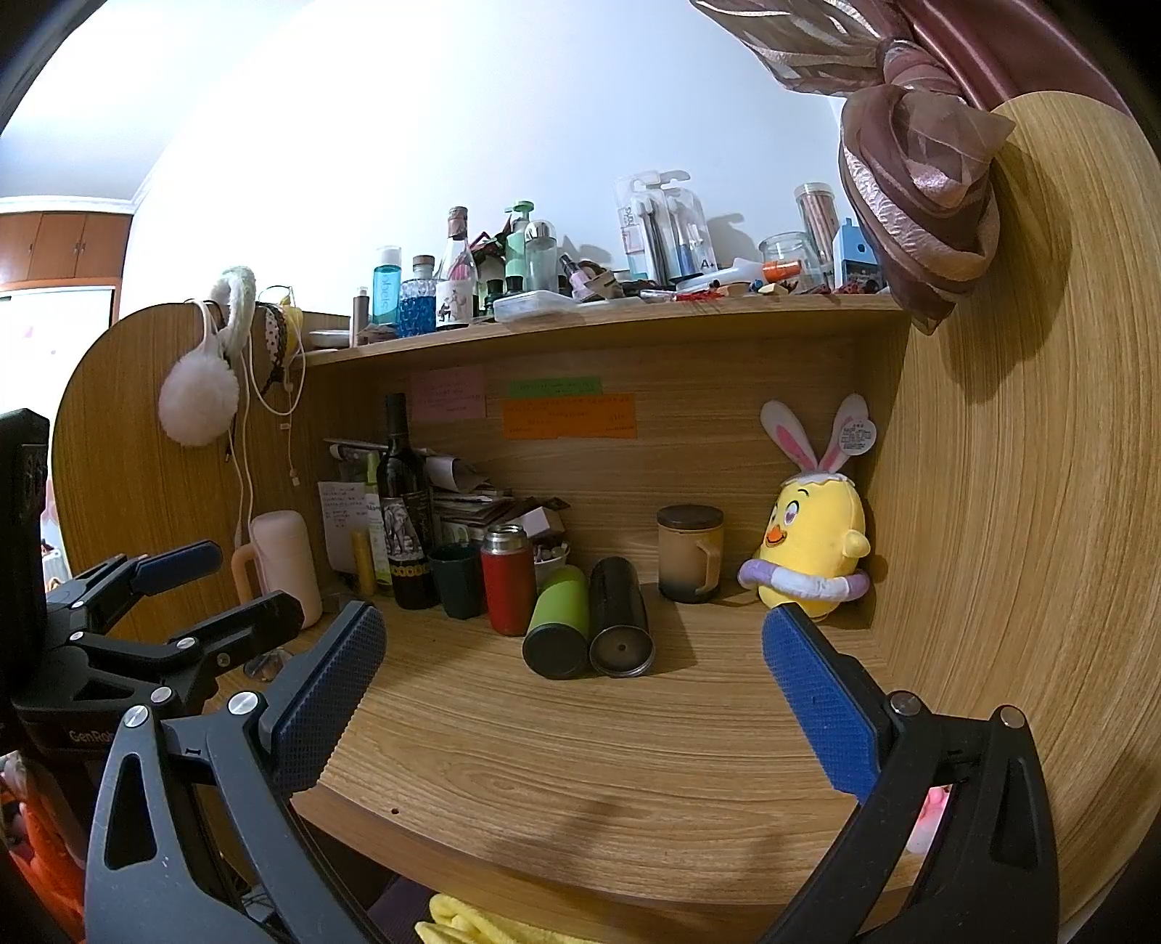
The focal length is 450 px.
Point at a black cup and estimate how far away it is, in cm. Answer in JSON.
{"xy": [457, 571], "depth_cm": 54.0}
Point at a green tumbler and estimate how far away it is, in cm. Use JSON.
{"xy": [554, 643], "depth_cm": 41.9}
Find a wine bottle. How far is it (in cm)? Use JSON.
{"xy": [405, 493], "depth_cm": 56.1}
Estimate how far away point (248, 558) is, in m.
0.450
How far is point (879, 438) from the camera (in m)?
0.436
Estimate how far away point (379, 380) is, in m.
0.764
